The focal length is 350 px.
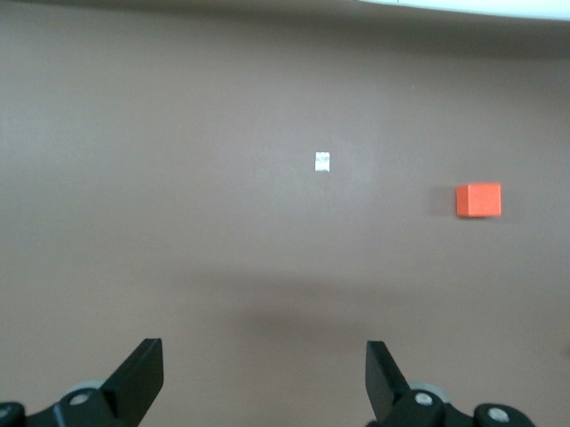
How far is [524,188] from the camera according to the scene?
22.43 inches

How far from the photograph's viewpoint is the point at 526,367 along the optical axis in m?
0.578

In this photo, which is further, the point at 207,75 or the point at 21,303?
the point at 21,303

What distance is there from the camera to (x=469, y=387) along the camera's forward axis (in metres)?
0.586

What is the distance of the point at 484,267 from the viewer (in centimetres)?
57.8

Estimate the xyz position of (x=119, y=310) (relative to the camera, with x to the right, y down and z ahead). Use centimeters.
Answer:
(-30.8, 17.2, 62.9)

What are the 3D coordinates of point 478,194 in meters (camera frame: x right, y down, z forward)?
(0.298, -0.036, 0.536)

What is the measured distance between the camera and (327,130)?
590 millimetres

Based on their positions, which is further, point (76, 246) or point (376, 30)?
point (76, 246)

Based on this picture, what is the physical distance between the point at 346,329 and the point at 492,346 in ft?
0.812

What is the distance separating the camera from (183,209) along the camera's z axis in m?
0.613

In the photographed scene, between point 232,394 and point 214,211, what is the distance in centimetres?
33.1

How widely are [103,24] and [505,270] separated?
82.3 cm

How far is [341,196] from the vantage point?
0.592 meters

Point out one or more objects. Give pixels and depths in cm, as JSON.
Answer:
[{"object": "orange cube", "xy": [478, 200], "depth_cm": 53.7}]

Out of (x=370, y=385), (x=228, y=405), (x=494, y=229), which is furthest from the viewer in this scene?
(x=228, y=405)

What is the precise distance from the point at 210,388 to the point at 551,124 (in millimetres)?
740

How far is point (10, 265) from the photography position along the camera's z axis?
64.2cm
